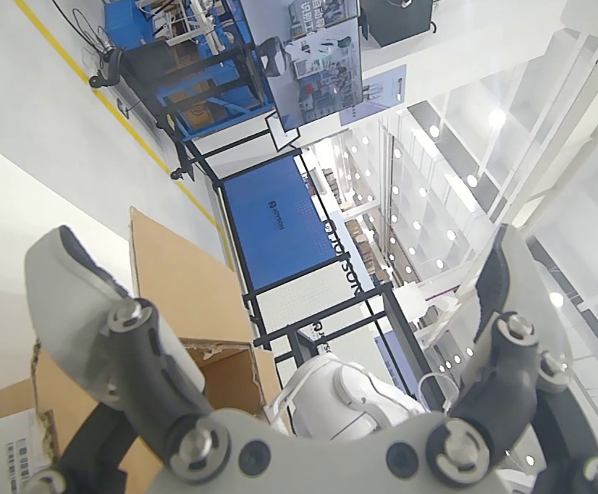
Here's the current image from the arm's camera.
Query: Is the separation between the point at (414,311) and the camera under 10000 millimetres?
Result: yep
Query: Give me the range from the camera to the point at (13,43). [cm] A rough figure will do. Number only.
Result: 153
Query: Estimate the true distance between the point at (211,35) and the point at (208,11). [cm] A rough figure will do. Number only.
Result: 21
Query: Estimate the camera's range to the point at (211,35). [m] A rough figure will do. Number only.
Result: 2.65
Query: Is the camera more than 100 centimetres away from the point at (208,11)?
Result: yep
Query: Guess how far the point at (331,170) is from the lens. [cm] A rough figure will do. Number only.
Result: 707
